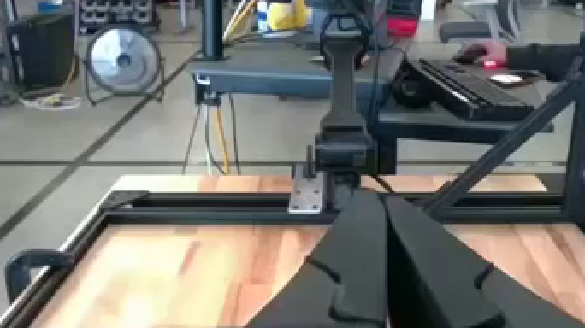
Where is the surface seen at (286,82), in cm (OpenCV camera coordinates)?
(-0.9, -14.1, 95.7)

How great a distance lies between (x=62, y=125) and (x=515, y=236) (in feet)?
9.799

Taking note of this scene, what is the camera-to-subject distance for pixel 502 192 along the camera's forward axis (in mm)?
809

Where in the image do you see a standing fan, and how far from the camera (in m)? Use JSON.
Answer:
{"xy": [124, 62], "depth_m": 2.651}

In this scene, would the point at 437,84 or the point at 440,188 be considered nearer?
the point at 440,188

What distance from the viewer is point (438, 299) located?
0.226 ft

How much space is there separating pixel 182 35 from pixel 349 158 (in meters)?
2.804

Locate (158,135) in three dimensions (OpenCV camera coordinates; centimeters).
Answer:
(-69.4, -15.2, 295.7)

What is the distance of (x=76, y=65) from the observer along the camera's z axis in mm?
3239

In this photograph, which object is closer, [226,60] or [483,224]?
[483,224]

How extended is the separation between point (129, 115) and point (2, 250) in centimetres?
117.8

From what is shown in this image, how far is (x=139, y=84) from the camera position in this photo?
2.700 meters

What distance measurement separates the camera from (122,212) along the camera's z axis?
836mm

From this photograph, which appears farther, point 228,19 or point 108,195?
point 228,19

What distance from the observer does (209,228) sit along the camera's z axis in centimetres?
80.9

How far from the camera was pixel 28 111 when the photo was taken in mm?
3471

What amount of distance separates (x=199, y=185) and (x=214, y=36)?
29.6 cm

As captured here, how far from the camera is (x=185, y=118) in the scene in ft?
10.330
